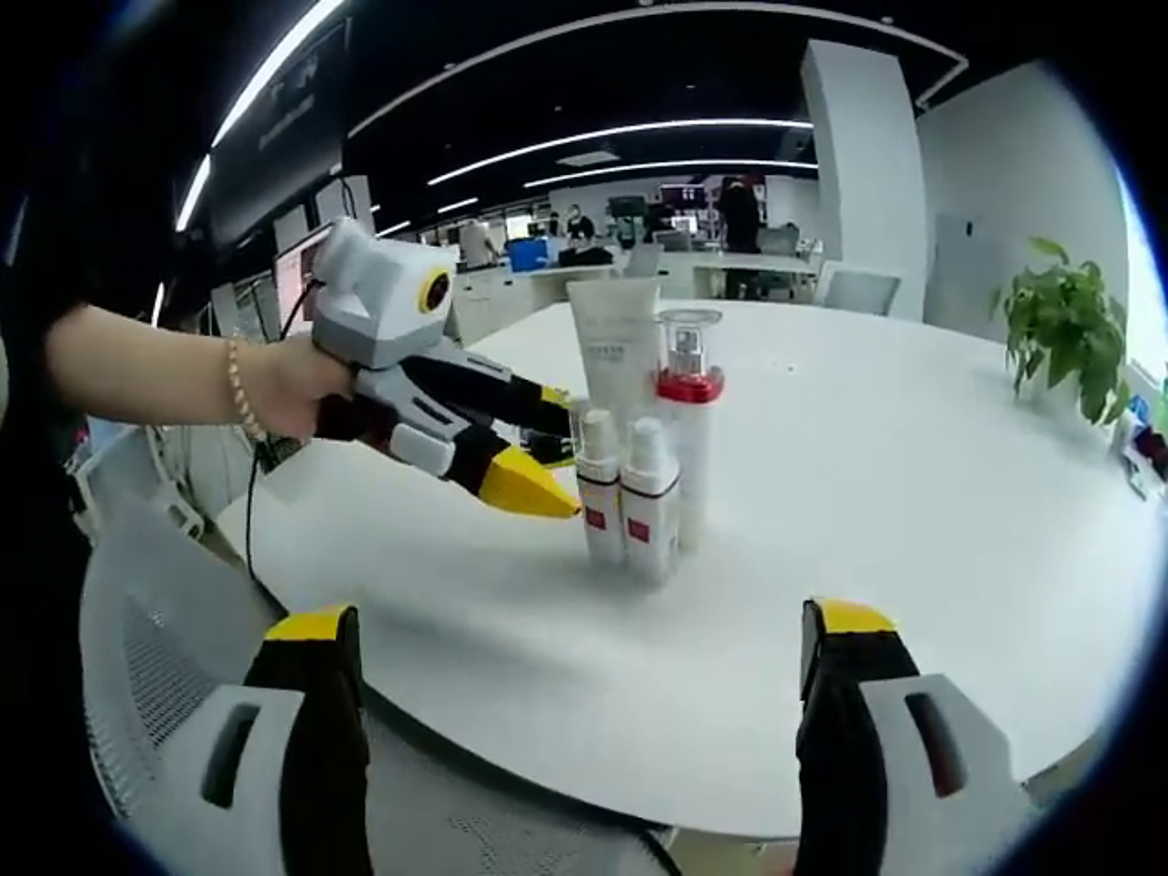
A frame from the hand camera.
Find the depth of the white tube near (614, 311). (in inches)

9.1

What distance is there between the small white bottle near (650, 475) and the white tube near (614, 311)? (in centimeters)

10.4

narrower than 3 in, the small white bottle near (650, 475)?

yes

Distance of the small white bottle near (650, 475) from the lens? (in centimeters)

20.5

